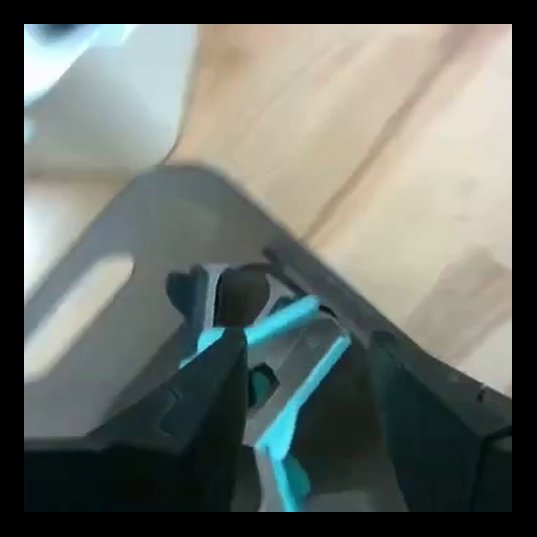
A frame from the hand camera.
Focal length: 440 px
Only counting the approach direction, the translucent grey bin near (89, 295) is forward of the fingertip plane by 0.113m.
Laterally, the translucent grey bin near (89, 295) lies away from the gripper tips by 0.104m left.
